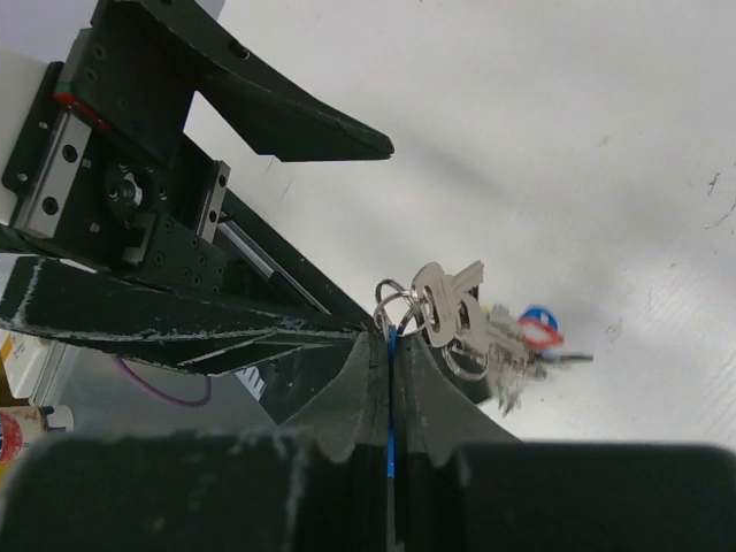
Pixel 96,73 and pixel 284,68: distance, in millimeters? About 422 millimeters, straight-line.
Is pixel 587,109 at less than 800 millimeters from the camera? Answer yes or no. Yes.
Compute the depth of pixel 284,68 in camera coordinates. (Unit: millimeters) Somewhere near 569 millimeters.
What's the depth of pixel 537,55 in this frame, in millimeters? Maybe 391 millimeters.
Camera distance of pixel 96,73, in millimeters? Pixel 96,73 sits about 180 millimeters away.
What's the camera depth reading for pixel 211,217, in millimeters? That's 255 millimeters.
